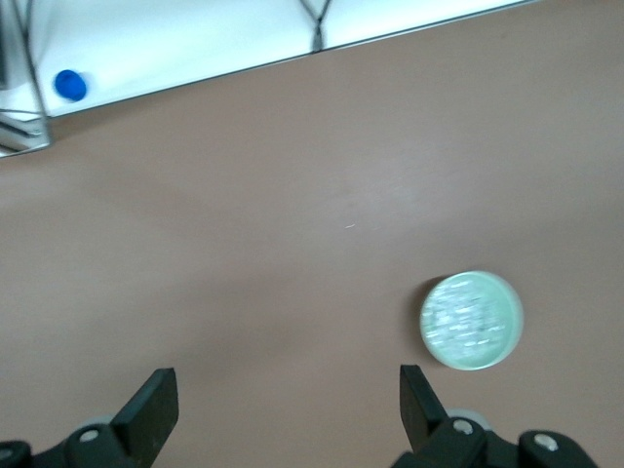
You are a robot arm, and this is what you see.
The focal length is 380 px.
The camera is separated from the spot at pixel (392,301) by 56.5 centimetres.
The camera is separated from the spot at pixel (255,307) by 55.7 centimetres.
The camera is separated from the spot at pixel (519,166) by 57.5 centimetres.
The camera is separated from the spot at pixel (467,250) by 57.0 centimetres.
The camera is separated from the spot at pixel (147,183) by 55.3 centimetres.
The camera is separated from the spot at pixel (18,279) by 54.5 centimetres.
